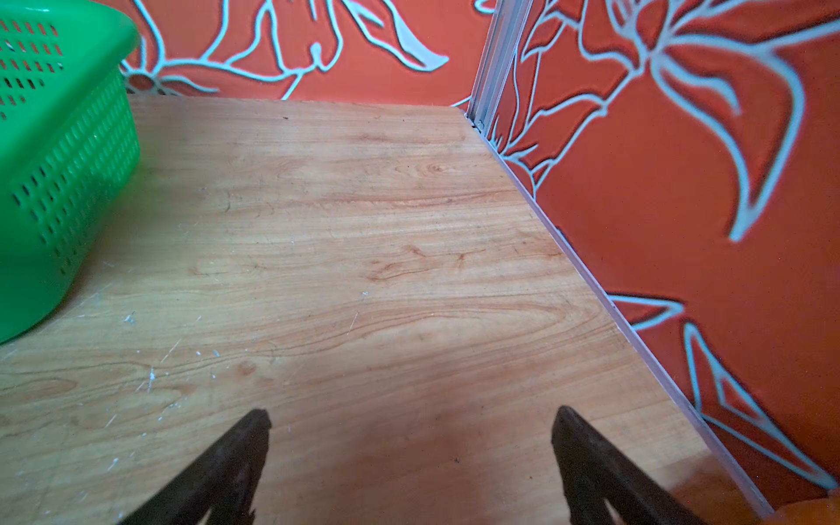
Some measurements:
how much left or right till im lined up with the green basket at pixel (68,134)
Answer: Lining my fingers up with the green basket at pixel (68,134) takes a sideways move of 0.206 metres left.
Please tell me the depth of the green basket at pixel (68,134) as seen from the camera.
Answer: Relative to the camera, the green basket at pixel (68,134) sits at a depth of 0.175 metres.
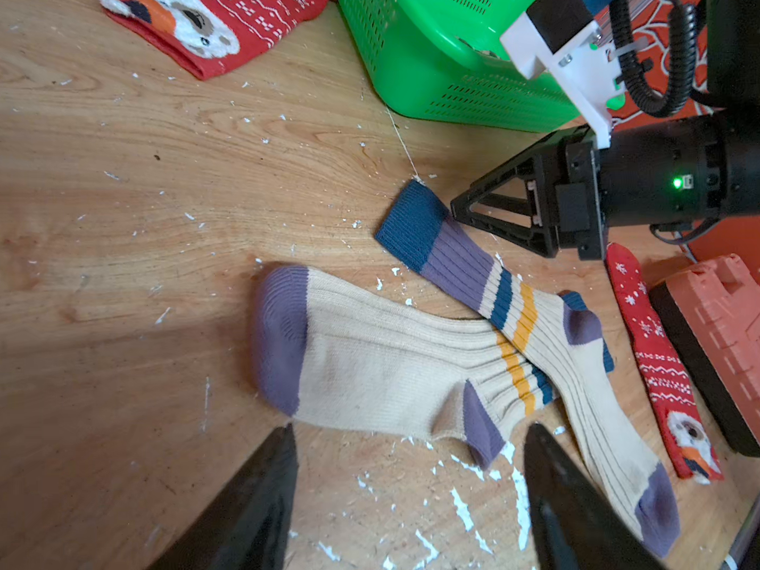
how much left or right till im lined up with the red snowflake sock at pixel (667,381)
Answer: Lining my fingers up with the red snowflake sock at pixel (667,381) takes a sideways move of 0.272 metres right.
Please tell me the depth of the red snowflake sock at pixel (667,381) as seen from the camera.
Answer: Relative to the camera, the red snowflake sock at pixel (667,381) sits at a depth of 0.370 metres.
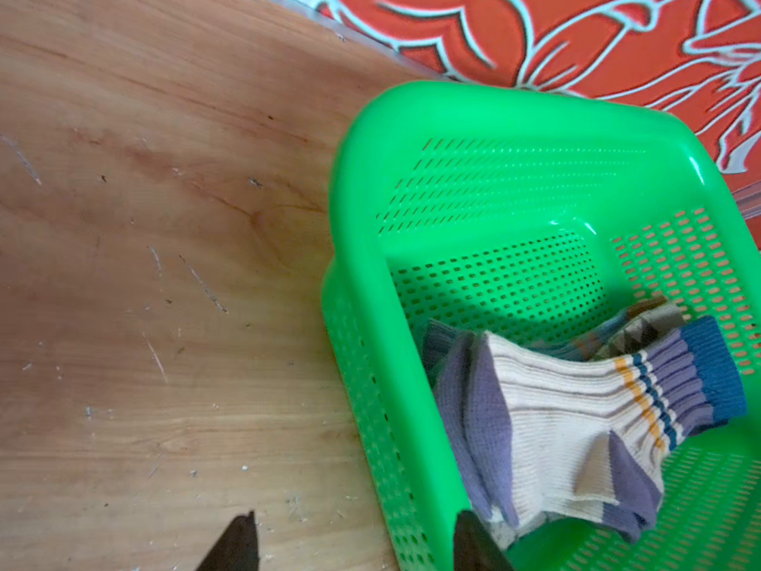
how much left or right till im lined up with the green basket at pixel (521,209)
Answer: Lining my fingers up with the green basket at pixel (521,209) takes a sideways move of 0.126 metres right.
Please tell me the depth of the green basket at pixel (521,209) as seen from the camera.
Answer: Relative to the camera, the green basket at pixel (521,209) sits at a depth of 0.296 metres.
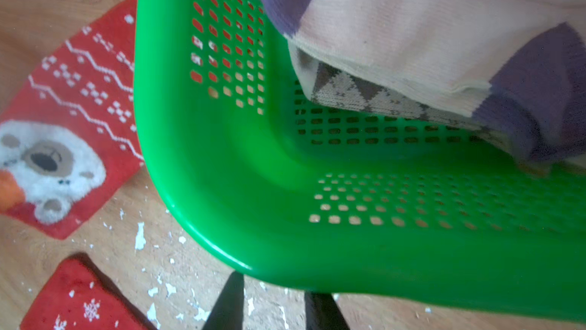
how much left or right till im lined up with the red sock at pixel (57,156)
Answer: Lining my fingers up with the red sock at pixel (57,156) takes a sideways move of 0.136 metres left.
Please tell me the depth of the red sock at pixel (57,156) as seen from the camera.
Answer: Relative to the camera, the red sock at pixel (57,156) sits at a depth of 0.157 metres.
